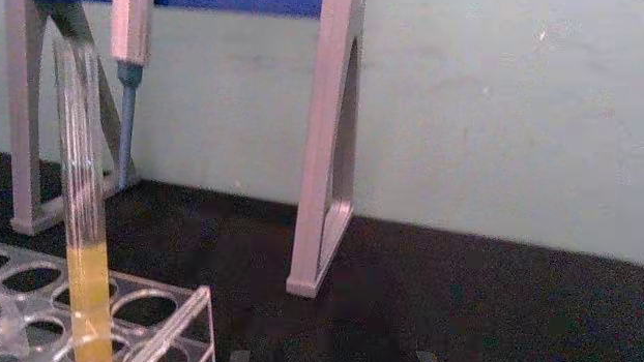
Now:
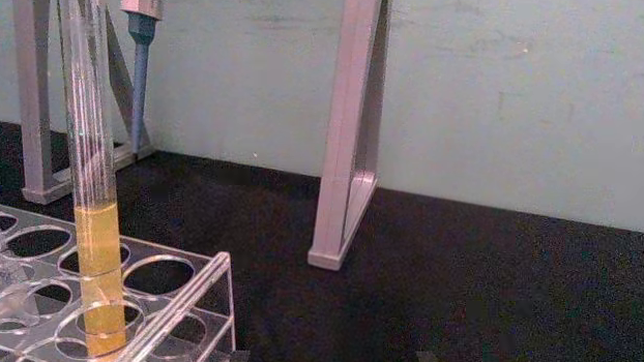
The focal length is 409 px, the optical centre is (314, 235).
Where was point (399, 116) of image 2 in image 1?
[372, 149]
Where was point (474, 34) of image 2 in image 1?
[439, 76]
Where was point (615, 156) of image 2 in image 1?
[571, 186]
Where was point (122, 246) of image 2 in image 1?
[110, 282]
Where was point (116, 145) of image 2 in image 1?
[104, 175]
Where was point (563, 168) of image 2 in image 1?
[525, 196]
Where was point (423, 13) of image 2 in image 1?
[392, 57]
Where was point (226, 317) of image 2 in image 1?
[207, 345]
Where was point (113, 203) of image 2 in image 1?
[102, 241]
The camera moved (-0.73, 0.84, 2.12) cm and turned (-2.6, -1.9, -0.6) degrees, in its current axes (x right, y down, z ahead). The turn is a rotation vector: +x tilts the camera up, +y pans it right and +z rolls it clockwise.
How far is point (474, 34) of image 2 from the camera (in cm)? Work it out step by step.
Match in image 1: (439, 76)
Lens distortion: small
With the camera's turn undone = (439, 76) rotated by (2.6, 1.9, 0.6) degrees = (458, 54)
Disparity in y = 54 - 34 = 20 px
Pixels from centre = 54 - 235 = -181 px
Depth = (focal length · move down - pixels from centre · move ahead) / disparity = (409 · 0.84 - (-181) · 2.12) / 20 = (343.56 - (-383.72)) / 20 = 727.28 / 20 = 36.4 cm
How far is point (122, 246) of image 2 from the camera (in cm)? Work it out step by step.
Match in image 1: (110, 282)
Lens distortion: small
With the camera's turn undone = (110, 282) rotated by (2.6, 1.9, 0.6) degrees = (127, 261)
Disparity in y = 261 - 246 = 15 px
Pixels from centre = 261 - 235 = 26 px
Depth = (focal length · move down - pixels from centre · move ahead) / disparity = (409 · 0.84 - 26 · 2.12) / 15 = (343.56 - 55.12) / 15 = 288.44 / 15 = 19.2 cm
